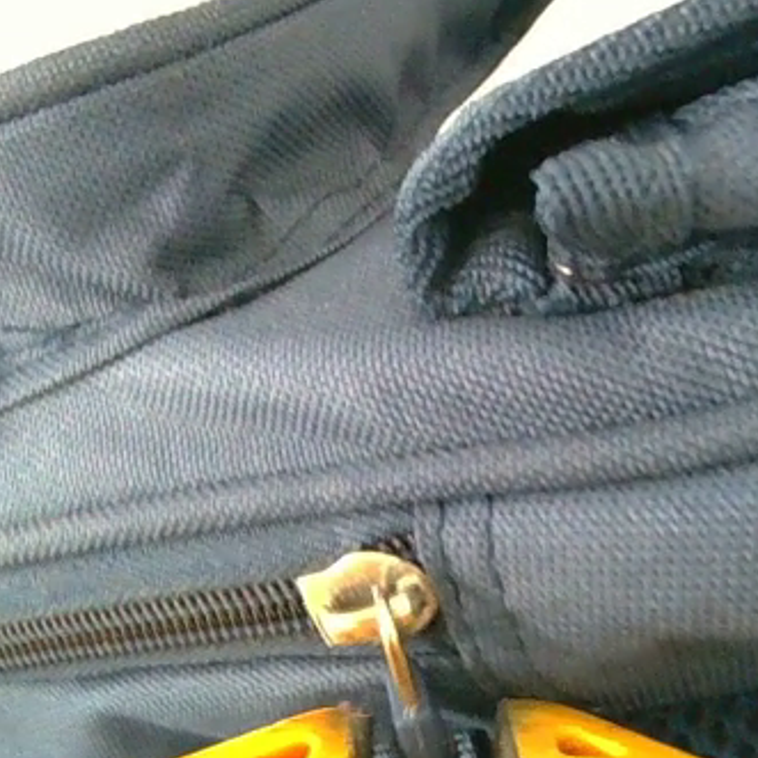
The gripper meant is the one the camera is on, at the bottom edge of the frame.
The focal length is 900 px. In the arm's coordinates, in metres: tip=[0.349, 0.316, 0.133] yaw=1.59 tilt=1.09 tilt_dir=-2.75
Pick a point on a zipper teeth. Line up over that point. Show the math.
Zipper teeth: at (46, 633)
Going straight down, the gripper lands at: (436, 745)
Gap right in the picture ≈ -0.043 m
Gap up in the picture ≈ 0.014 m
Picture right, in the arm's axes = (cos(yaw), sin(yaw)) = (cos(1.59), sin(1.59)) = (-0.019, 1.000)
Picture up, in the arm's axes = (-sin(yaw), cos(yaw)) = (-1.000, -0.019)
Move = gap right · picture right + gap up · picture up = -0.043 · (-0.019, 1.000) + 0.014 · (-1.000, -0.019) = (-0.013, -0.043) m
Target = tip + move = (0.349, 0.316) + (-0.013, -0.043) = (0.336, 0.273) m
Distance to move = √((-0.013)² + (-0.043)²) = 0.045 m
Lined up before moving (within 0.02 m)? 0.045 ≥ 0.02, so no
